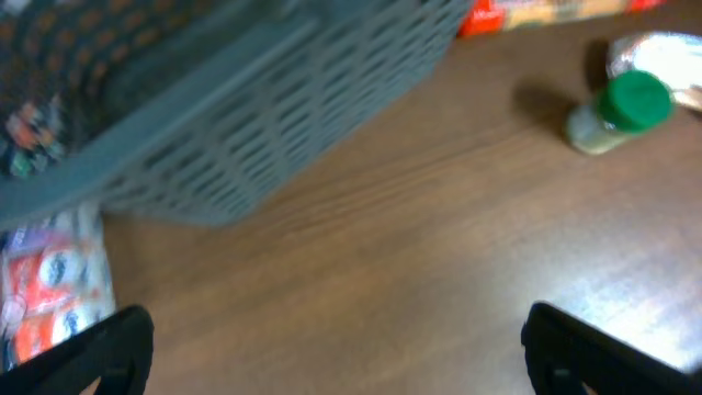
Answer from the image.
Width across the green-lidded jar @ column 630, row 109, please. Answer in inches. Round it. Around 2 in across.
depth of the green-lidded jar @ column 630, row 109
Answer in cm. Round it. 36 cm from the camera.
